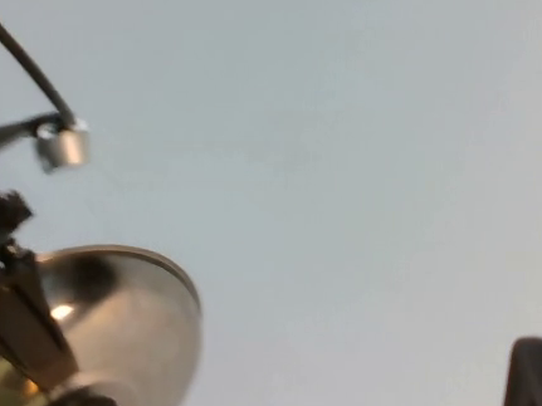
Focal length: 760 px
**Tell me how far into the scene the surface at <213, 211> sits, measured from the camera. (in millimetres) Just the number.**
742

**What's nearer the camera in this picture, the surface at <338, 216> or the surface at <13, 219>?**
surface at <13, 219>

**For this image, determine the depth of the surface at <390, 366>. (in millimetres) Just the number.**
681

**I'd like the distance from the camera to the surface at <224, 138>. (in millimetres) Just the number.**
744

